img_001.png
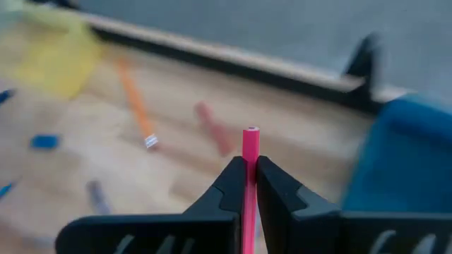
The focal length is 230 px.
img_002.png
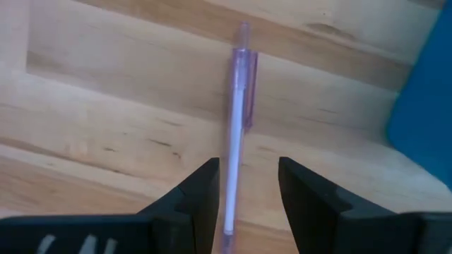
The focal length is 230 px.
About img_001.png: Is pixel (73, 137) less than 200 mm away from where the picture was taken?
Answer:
no
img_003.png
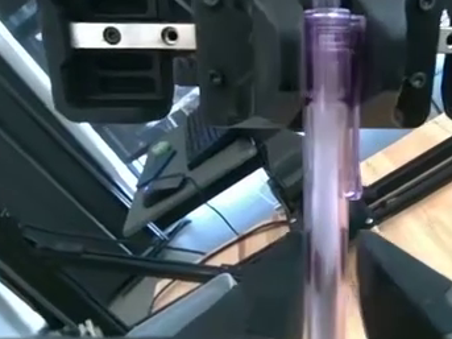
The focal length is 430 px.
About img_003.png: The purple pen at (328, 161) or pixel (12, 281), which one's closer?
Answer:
the purple pen at (328, 161)
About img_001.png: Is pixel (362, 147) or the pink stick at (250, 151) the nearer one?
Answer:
the pink stick at (250, 151)
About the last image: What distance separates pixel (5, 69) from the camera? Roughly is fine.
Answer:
roughly 3242 mm
